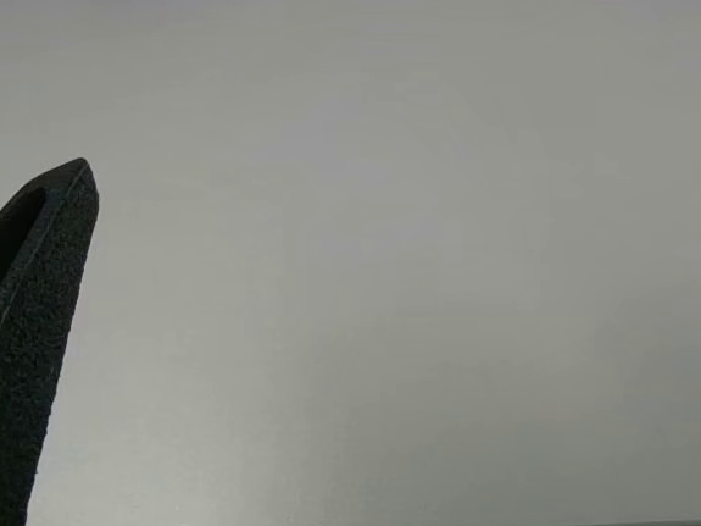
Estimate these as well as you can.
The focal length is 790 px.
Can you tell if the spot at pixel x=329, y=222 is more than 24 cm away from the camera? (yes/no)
yes

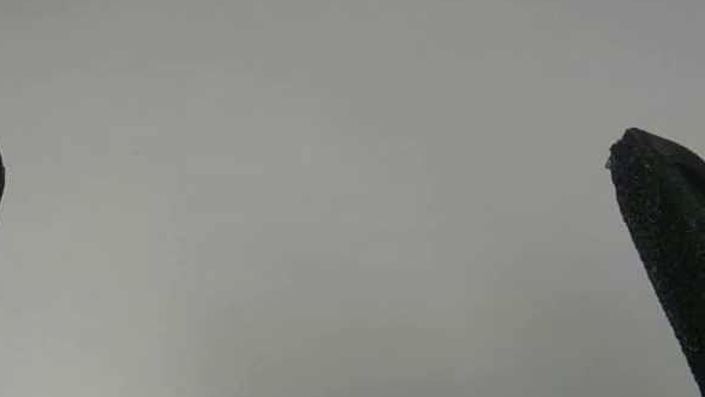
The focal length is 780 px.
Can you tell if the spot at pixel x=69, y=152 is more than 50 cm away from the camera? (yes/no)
no

